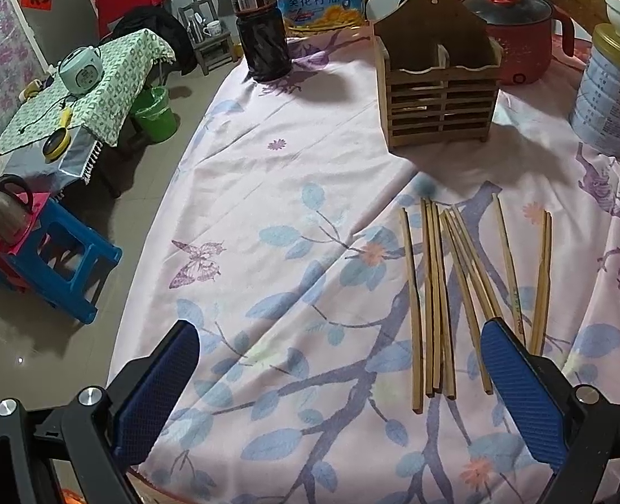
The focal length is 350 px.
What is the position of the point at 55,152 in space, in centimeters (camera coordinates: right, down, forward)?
(-107.4, -38.0, 111.6)

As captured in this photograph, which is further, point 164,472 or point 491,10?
point 491,10

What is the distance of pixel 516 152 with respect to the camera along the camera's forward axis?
0.386m

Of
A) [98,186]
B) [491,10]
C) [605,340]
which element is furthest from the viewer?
[98,186]

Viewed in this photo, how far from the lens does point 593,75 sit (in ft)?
1.020

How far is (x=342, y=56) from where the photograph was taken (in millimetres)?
557

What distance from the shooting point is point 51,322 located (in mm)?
1293

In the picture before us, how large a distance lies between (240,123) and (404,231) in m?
0.311

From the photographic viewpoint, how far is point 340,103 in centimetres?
49.4

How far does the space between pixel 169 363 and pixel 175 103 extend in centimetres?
230.9

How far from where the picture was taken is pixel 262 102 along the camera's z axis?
20.87 inches

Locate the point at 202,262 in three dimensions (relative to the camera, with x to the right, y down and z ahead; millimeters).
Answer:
(-121, 13, 379)

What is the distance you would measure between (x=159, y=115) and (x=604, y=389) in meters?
2.005

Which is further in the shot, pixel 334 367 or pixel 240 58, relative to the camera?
pixel 240 58

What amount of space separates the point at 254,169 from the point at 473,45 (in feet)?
1.060

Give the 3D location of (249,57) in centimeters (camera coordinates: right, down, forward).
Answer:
(-11.4, -33.7, 53.6)

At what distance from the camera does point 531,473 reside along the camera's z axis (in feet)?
0.659

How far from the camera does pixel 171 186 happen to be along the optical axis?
457 mm

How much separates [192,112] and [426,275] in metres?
1.977

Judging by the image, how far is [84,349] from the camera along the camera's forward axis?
1197mm

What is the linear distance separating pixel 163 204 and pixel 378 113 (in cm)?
33.1

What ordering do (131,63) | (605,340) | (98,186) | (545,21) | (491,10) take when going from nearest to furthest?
(605,340) < (545,21) < (491,10) < (131,63) < (98,186)

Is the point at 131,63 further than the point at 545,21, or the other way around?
the point at 131,63
